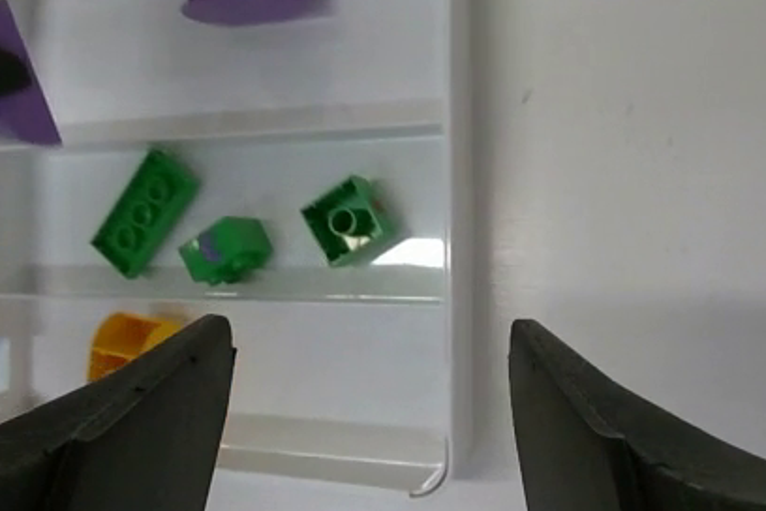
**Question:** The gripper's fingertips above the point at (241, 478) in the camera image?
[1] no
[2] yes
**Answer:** 2

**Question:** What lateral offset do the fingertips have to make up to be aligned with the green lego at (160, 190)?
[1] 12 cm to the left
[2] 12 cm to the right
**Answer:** 1

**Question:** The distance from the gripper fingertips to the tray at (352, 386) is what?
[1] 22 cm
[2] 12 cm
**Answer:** 1

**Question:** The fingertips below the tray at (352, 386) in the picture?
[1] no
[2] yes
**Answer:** 1

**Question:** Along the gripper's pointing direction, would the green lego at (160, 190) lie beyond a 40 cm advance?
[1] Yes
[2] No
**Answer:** 2

